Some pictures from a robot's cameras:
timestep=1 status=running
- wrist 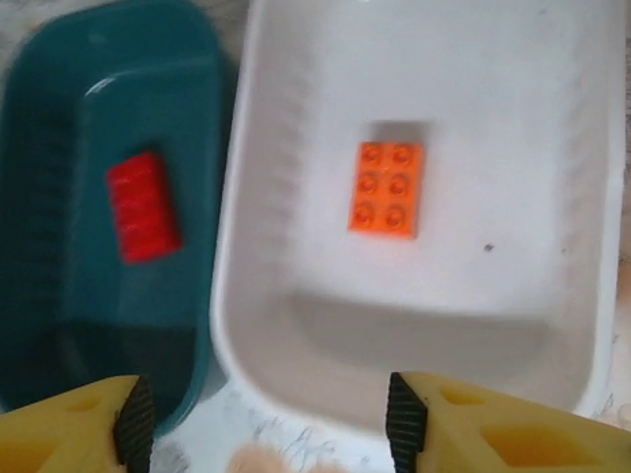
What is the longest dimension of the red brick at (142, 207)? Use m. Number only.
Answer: 0.067
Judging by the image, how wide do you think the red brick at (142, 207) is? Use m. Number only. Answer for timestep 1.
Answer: 0.038
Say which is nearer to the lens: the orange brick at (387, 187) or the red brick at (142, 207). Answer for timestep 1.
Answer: orange brick
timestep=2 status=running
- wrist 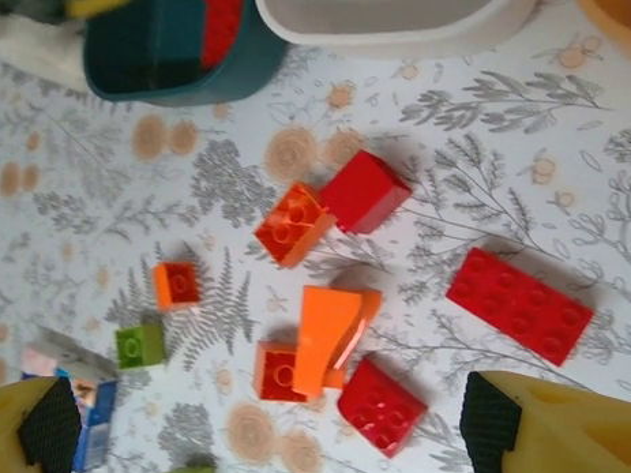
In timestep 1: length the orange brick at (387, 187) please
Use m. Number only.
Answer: 0.048
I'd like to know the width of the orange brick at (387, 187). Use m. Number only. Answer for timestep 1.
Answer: 0.033
